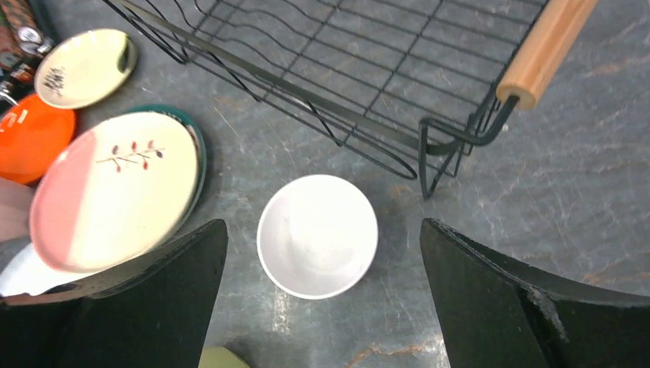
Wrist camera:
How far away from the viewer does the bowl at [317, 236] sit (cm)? 34.6 centimetres
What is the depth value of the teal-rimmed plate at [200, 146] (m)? 0.401 metres
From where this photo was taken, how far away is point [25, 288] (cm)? 39.3 centimetres
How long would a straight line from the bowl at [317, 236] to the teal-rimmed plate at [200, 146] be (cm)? 17.9 centimetres
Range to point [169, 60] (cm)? 49.2 centimetres
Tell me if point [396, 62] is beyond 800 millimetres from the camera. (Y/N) N
